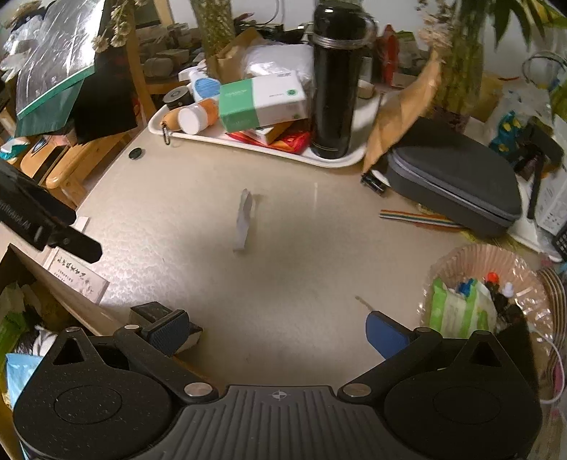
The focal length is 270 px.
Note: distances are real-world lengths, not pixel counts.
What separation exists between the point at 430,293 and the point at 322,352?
139 millimetres

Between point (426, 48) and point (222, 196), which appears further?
point (426, 48)

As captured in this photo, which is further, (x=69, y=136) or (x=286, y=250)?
(x=69, y=136)

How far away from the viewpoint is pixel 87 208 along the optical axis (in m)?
0.404

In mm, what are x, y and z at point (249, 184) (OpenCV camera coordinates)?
(-50, -69, 399)

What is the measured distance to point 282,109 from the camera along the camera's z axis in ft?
1.234

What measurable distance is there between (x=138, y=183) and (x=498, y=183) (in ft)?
1.836

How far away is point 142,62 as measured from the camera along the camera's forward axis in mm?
754

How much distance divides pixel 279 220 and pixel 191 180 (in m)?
0.165

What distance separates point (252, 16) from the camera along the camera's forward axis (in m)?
0.808

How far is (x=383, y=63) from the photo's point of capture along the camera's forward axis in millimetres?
608

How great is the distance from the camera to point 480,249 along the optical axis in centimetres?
29.3

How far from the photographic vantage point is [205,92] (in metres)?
0.473

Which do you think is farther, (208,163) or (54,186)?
(54,186)

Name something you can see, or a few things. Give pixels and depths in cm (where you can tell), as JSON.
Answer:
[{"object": "green-and-white box", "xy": [263, 102], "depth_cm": 36.7}, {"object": "grey zip case", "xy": [452, 178], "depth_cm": 28.6}, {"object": "pink basket", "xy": [460, 257], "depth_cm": 29.3}, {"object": "black flask", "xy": [337, 80], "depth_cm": 29.8}, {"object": "white tray", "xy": [268, 149], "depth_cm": 41.1}, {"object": "cardboard box", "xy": [15, 322]}]

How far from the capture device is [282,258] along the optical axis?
33.4 cm

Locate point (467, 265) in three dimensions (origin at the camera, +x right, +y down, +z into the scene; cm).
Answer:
(24.2, 4.2, 29.3)

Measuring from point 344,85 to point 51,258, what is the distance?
54.5 cm
